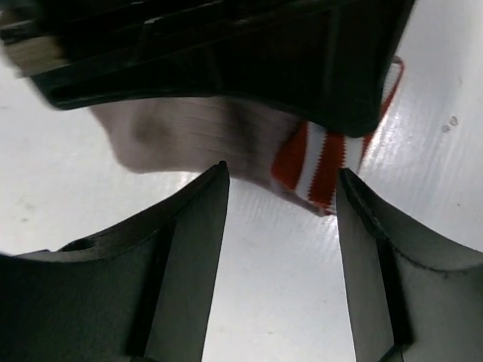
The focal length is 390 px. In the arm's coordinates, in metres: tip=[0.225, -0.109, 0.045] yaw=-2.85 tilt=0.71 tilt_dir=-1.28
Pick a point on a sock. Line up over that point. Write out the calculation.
Sock: at (289, 156)
Where the gripper would land: (284, 158)
Gap right in the picture ≈ 0.002 m
Gap up in the picture ≈ 0.001 m
Picture right, in the arm's axes = (cos(yaw), sin(yaw)) = (cos(-2.85), sin(-2.85)) = (-0.958, -0.287)
Picture up, in the arm's axes = (-sin(yaw), cos(yaw)) = (0.287, -0.958)
Move = gap right × picture right + gap up × picture up = 0.002 × (-0.958, -0.287) + 0.001 × (0.287, -0.958) = (-0.002, -0.002) m
Target = tip + move = (0.225, -0.109) + (-0.002, -0.002) = (0.223, -0.111) m
Distance to move = √((-0.002)² + (-0.002)²) = 0.003 m
Lined up before moving (within 0.02 m)? 0.003 < 0.02, so yes
